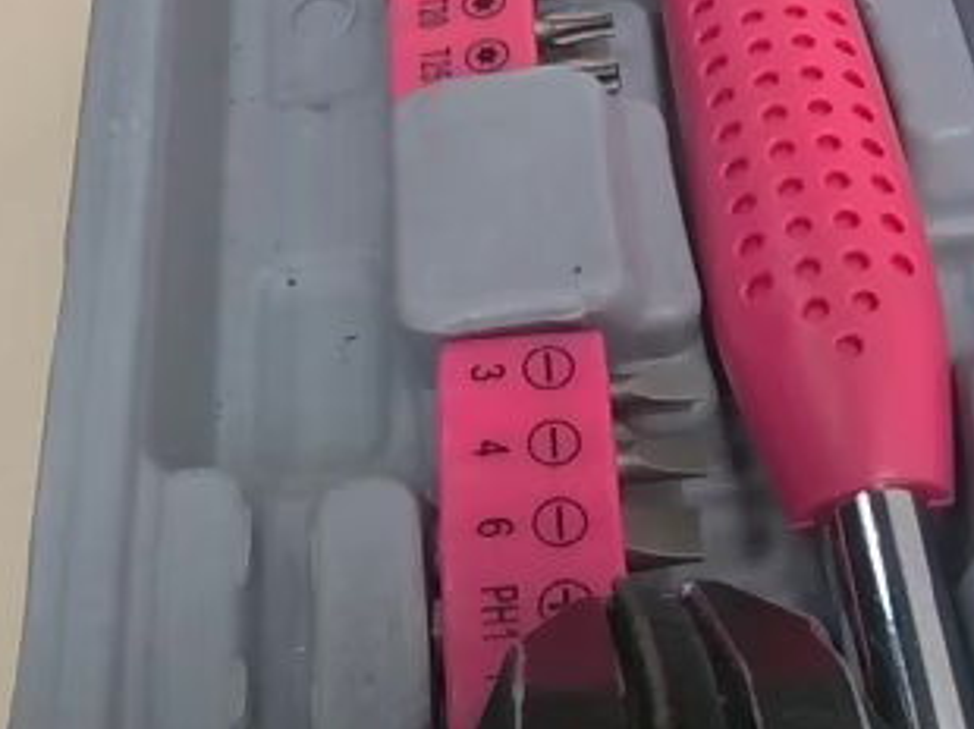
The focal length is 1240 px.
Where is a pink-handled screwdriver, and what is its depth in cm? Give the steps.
Pixel: (787, 149)
Edge pixels: (711, 324), (935, 275)
Apparent size = √((935 − 711)² + (324 − 275)²) = 229 px
Actual size ≈ 2.0 cm
Depth = focal length × actual size / apparent size = 1240 × 2.0 / 229 = 10.8 cm
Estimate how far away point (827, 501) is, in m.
0.101
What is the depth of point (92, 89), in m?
0.126
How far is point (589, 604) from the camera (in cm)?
9.5
